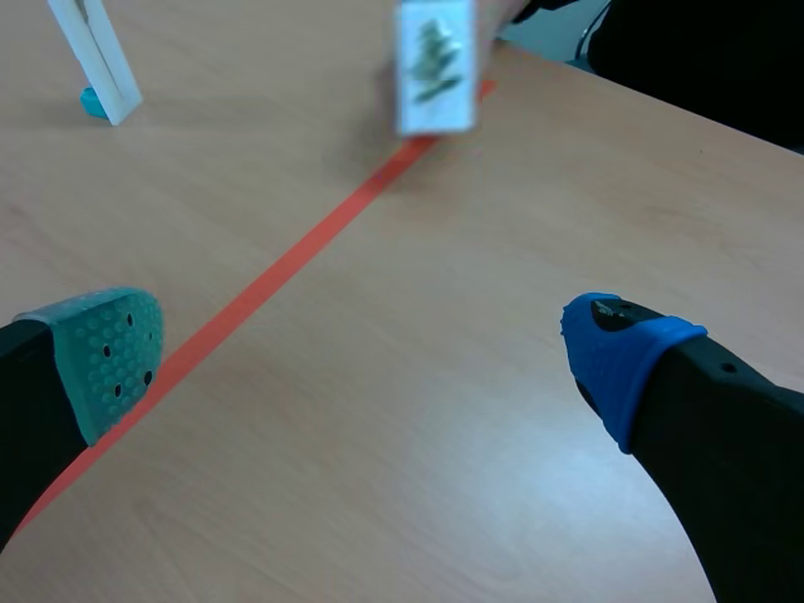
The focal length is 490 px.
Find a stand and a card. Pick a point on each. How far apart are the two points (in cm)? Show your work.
Stand: at (96, 57), depth ≈ 43.1 cm
Card: at (435, 64), depth ≈ 36.8 cm
Offset in the image plane ≈ 30.0 cm
Depth offset = 43.1 - 36.8 = 6.3 cm
Total distance = sqrt(offset in the image plane^2 + depth offset^2) = sqrt(30.0^2 + 6.3^2) = 30.7 cm
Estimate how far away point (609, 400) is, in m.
0.097
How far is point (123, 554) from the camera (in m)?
0.269
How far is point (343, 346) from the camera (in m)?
0.355
